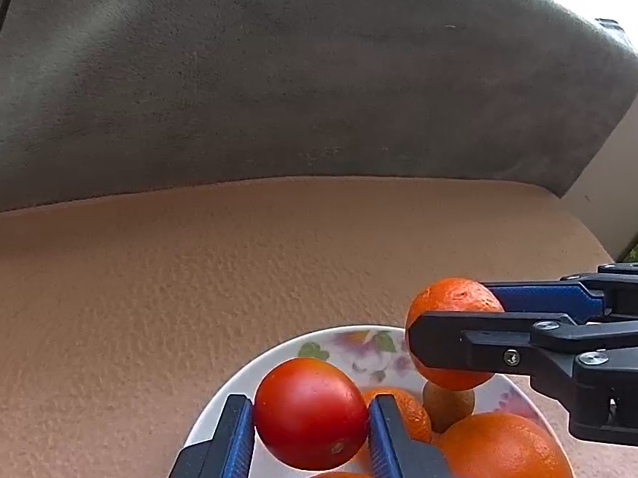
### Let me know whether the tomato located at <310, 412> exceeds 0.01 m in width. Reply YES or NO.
YES

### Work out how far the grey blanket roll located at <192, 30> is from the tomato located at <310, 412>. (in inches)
7 in

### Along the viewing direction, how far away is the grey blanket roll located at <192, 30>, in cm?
17 cm

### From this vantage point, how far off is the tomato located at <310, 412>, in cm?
11 cm

